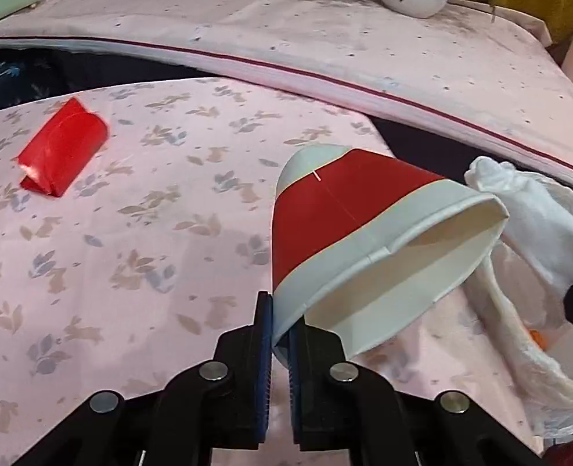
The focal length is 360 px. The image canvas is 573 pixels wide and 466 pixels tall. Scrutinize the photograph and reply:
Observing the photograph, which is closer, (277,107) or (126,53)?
(277,107)

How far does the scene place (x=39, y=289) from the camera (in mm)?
207

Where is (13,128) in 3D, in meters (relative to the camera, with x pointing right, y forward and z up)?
(-0.325, 0.320, 0.118)

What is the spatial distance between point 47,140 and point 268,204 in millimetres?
200

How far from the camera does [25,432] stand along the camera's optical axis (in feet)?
0.479

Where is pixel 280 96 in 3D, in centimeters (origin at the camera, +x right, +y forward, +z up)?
(-0.7, 38.8, 15.5)

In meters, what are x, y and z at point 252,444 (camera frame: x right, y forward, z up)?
(-0.007, 0.069, -0.047)

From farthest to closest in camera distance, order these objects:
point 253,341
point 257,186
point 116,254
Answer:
point 257,186 → point 116,254 → point 253,341

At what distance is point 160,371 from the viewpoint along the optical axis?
0.187 metres

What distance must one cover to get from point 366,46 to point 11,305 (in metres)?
0.498

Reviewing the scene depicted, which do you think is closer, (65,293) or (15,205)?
(65,293)

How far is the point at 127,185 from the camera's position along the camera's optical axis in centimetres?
27.8

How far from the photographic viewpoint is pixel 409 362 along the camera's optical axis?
204mm

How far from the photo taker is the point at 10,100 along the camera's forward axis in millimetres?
501

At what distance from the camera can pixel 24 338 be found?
0.600 ft

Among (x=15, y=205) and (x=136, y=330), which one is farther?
(x=15, y=205)

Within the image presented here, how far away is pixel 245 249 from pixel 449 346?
0.507 ft

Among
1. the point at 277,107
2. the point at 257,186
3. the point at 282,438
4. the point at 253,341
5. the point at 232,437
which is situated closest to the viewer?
the point at 232,437

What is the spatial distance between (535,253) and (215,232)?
0.205 meters

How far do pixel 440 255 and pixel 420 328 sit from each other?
9.9 cm

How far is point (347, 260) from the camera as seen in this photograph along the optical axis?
98 mm

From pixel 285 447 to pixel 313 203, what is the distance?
0.134m

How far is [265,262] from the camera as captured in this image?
0.244 meters
